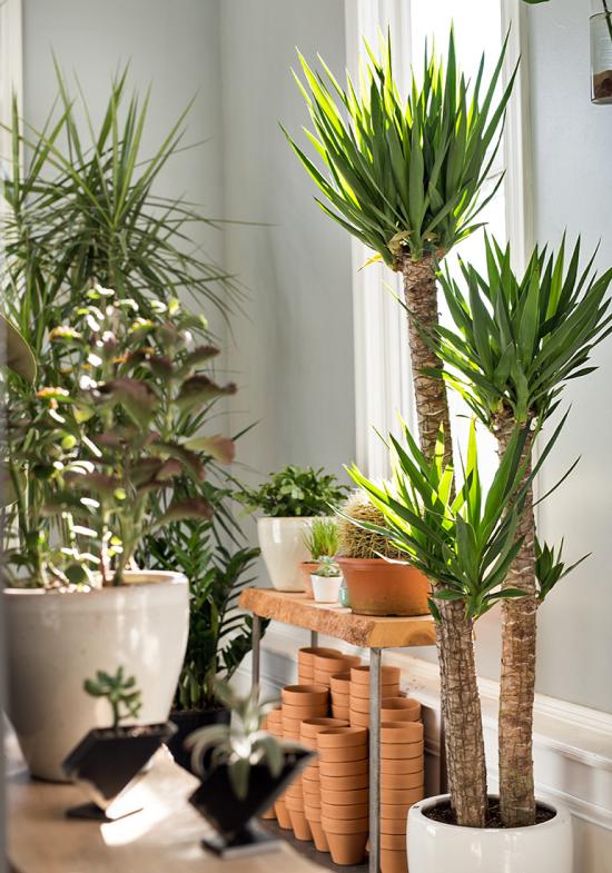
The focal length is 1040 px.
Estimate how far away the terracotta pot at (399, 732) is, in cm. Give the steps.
Edges: (380, 734), (423, 731)
True span ≈ 8.8 cm
Span in pixels = √((423 − 380)² + (734 − 731)²) = 43 px
Depth = focal length × true span / span in pixels = 1040 × 8.8 / 43 = 212.8 cm
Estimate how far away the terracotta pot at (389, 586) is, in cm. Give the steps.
Edges: (345, 585), (429, 588)
True span ≈ 16.2 cm
Span in pixels = √((429 − 345)² + (588 − 585)²) = 84 px
Depth = focal length × true span / span in pixels = 1040 × 16.2 / 84 = 200.6 cm
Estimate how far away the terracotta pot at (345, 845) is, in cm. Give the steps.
Edges: (345, 821), (345, 866)
True span ≈ 8.7 cm
Span in pixels = 866 − 821 = 45 px
Depth = focal length × true span / span in pixels = 1040 × 8.7 / 45 = 201.1 cm
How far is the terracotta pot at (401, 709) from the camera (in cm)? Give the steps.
Edges: (380, 709), (421, 708)
True span ≈ 8.6 cm
Span in pixels = √((421 − 380)² + (709 − 708)²) = 41 px
Depth = focal length × true span / span in pixels = 1040 × 8.6 / 41 = 218.1 cm
